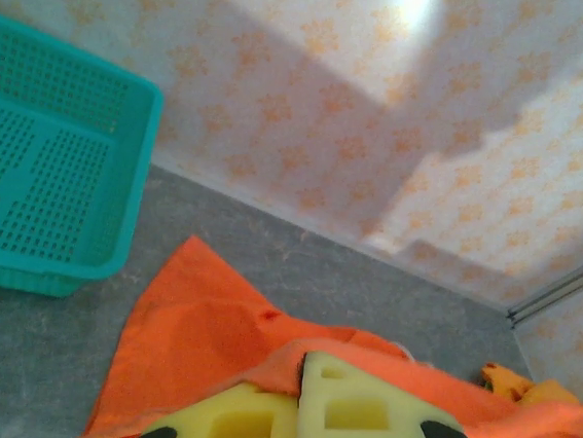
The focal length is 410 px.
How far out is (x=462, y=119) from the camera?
637 millimetres

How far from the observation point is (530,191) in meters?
0.74

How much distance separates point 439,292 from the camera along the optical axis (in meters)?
0.84

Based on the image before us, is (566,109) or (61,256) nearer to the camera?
(61,256)

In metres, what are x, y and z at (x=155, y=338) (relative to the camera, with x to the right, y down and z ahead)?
(-0.153, 0.135, 0.453)

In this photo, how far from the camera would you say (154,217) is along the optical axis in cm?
57.4

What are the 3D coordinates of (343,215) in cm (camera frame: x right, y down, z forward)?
(10.1, -0.7, 77.6)

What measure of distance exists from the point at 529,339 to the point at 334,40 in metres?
0.84

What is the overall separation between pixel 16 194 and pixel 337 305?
471mm

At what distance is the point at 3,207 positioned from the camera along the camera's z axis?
463mm

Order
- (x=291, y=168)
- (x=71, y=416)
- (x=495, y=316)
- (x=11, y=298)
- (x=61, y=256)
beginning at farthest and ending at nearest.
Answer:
1. (x=495, y=316)
2. (x=291, y=168)
3. (x=61, y=256)
4. (x=11, y=298)
5. (x=71, y=416)

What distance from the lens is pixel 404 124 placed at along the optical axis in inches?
25.29

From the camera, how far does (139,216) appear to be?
1.835ft

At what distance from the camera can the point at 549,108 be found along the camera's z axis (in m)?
0.62

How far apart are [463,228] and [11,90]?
79.1cm

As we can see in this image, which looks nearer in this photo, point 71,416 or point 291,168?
point 71,416

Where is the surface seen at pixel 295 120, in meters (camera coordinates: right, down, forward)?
(0.007, -0.154, 0.638)

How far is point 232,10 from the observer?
52.8 cm

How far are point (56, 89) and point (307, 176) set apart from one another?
399 millimetres

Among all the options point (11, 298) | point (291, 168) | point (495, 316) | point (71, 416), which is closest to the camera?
point (71, 416)

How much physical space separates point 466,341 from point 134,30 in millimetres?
778

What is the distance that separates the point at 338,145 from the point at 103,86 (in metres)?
0.36

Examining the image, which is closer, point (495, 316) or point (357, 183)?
point (357, 183)
